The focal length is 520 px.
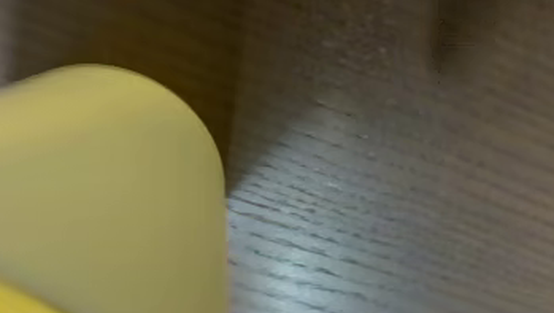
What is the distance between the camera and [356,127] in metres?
0.13

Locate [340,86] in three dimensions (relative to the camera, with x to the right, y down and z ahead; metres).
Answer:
(0.015, -0.017, 0.125)

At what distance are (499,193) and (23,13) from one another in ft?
0.41

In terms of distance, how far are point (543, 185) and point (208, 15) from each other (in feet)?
0.32

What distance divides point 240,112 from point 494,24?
63mm

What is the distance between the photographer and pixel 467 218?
14.0 cm

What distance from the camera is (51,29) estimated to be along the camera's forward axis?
122 mm

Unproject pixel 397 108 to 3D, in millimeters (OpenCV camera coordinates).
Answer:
(30, -12, 127)

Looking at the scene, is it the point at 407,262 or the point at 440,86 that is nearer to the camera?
the point at 440,86

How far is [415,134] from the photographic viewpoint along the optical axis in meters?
0.13

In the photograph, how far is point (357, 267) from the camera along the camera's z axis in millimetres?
148

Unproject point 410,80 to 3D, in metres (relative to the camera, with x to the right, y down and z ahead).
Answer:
(0.032, -0.018, 0.124)

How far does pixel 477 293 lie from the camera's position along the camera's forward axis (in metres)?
0.15

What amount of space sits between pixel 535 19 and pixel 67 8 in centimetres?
10.7

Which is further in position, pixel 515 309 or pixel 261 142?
pixel 515 309

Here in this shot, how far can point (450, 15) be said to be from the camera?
117 mm

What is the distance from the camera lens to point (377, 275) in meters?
0.15

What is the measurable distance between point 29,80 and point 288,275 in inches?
3.38

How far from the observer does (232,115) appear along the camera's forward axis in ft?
0.42

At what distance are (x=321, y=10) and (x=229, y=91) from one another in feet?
0.10
